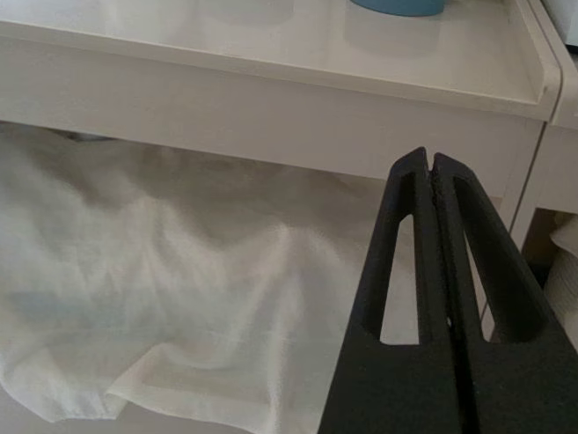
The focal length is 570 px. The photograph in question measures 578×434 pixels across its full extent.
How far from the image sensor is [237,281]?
0.790 metres

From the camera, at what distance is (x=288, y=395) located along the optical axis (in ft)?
2.598

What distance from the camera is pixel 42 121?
1.960ft

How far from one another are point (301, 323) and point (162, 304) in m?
0.200

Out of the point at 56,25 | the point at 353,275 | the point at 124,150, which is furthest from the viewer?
the point at 124,150

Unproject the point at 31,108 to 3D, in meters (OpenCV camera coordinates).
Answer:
(-0.243, -0.105, 0.589)

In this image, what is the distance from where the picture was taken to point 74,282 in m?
0.852

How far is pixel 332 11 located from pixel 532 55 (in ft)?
0.764

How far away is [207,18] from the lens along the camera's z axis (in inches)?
22.86

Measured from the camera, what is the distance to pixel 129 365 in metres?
0.851

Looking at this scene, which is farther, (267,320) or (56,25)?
(267,320)

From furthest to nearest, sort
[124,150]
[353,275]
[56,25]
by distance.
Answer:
[124,150], [353,275], [56,25]

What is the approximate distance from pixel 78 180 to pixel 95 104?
1.081ft

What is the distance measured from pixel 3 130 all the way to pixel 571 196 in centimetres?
79.5

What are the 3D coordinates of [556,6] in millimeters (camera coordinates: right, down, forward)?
(306, -243, 610)

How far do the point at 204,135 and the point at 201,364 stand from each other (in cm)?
38.9

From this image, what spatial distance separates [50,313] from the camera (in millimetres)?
872

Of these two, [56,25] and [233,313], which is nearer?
[56,25]

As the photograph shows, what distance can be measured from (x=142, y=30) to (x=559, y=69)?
1.226 ft

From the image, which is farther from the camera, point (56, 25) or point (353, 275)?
point (353, 275)

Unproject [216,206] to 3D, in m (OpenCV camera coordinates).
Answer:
(-0.094, -0.016, 0.802)

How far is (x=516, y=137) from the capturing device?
49.2 centimetres

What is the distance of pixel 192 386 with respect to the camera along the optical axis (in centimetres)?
82.5
